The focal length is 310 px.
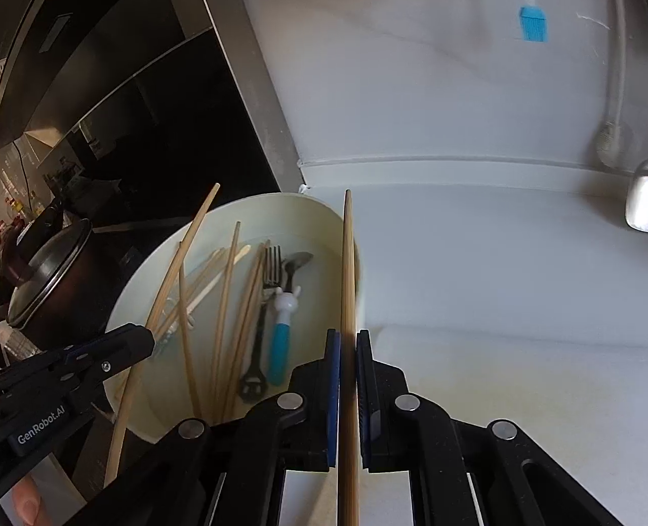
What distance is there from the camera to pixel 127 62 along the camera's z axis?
1.089 feet

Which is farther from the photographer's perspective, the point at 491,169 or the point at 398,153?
the point at 398,153

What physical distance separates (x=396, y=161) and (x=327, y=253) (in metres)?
0.186

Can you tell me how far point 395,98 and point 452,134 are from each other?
9.1 cm

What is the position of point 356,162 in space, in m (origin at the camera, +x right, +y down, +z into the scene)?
(0.047, -0.151, 0.448)

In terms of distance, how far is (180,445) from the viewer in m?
0.061

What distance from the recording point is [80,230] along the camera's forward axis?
31.2cm

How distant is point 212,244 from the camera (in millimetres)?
398

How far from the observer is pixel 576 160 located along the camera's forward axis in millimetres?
310

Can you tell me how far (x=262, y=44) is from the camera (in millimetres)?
354

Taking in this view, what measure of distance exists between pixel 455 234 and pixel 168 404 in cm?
36.5

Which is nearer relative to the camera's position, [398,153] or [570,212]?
[570,212]

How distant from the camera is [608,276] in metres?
0.230

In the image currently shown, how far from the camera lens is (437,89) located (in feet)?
1.089

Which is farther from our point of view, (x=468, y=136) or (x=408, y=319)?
(x=468, y=136)

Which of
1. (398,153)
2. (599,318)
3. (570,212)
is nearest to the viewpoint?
(599,318)

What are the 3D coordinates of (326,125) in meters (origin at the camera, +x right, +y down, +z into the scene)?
(0.001, -0.203, 0.427)

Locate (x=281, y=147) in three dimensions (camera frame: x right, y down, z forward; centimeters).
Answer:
(-6.4, -17.0, 43.5)

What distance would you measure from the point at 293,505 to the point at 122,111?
601 millimetres

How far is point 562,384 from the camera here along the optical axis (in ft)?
0.586

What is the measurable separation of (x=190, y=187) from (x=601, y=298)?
1.985ft

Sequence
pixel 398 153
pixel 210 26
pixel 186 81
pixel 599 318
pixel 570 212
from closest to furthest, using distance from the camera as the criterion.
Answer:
pixel 599 318 < pixel 210 26 < pixel 570 212 < pixel 186 81 < pixel 398 153

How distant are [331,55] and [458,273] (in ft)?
1.037
